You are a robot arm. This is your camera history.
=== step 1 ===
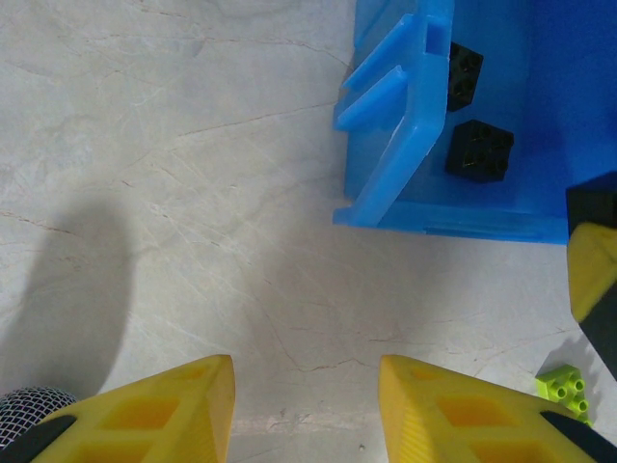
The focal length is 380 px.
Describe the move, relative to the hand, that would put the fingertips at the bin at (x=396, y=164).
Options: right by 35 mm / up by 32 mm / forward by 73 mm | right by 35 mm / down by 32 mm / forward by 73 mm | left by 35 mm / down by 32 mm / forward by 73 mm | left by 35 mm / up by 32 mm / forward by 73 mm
right by 35 mm / up by 32 mm / forward by 73 mm
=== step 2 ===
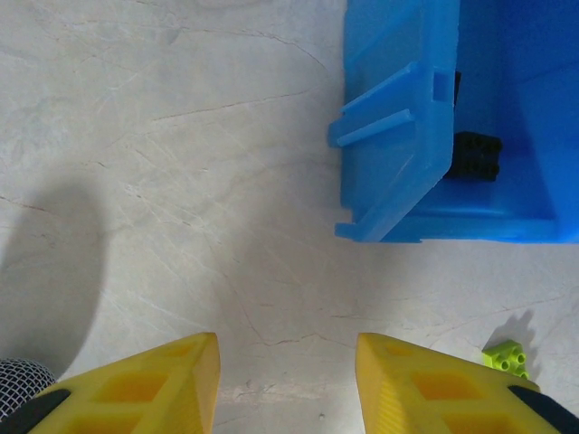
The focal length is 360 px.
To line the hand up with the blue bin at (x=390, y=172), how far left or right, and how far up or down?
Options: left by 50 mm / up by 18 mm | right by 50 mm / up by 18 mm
right by 50 mm / up by 18 mm
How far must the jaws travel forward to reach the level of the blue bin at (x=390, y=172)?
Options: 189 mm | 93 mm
93 mm
